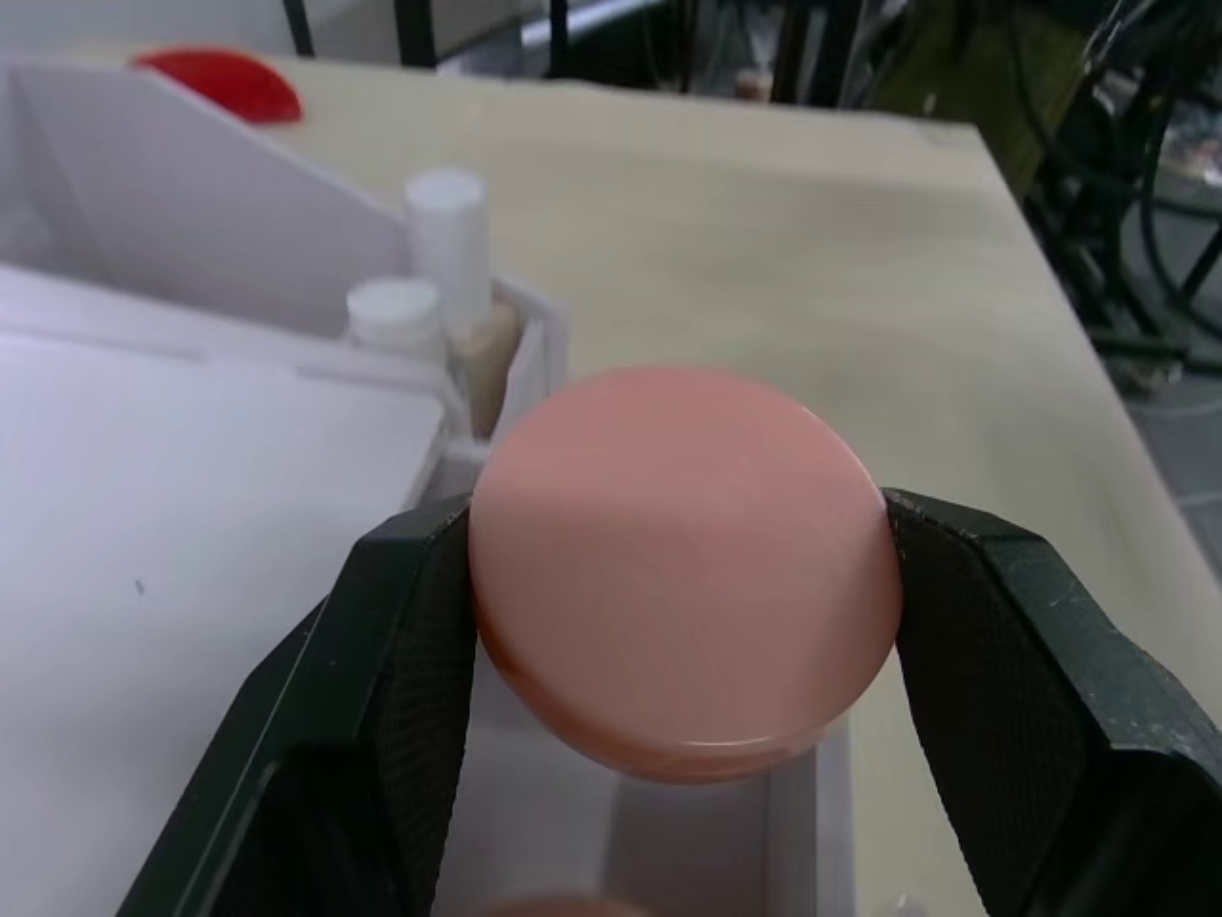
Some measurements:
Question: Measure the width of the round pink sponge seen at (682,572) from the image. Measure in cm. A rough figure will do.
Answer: 5 centimetres or so.

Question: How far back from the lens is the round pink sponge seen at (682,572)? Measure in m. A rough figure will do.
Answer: The round pink sponge seen at (682,572) sits about 0.09 metres away.

